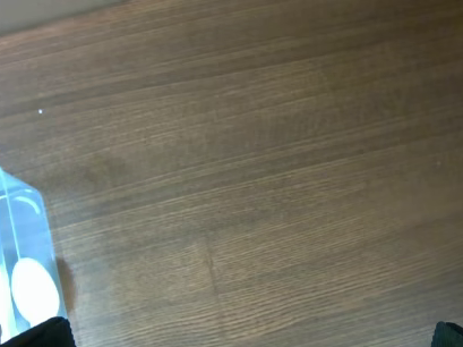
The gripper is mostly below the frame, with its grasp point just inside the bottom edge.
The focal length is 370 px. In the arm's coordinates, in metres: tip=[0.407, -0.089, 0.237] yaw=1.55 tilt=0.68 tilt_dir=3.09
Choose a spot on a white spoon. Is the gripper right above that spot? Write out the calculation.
White spoon: at (36, 299)
Going straight down, the gripper lands at: (245, 308)
Offset right in the image ≈ -0.185 m
Offset up in the image ≈ 0.006 m
Image right, in the arm's axes = (cos(yaw), sin(yaw)) = (cos(1.55), sin(1.55)) = (0.021, 1.000)
Image up, in the arm's axes = (-sin(yaw), cos(yaw)) = (-1.000, 0.021)
Move = offset right * image right + offset up * image up = -0.185 * (0.021, 1.000) + 0.006 * (-1.000, 0.021) = (-0.010, -0.185) m
Goal = tip + move = (0.407, -0.089) + (-0.010, -0.185) = (0.397, -0.274) m
Distance to move = sqrt((-0.010)^2 + (-0.185)^2) = 0.185 m
Lined up (within 0.02 m)? 0.185 >= 0.02, so no
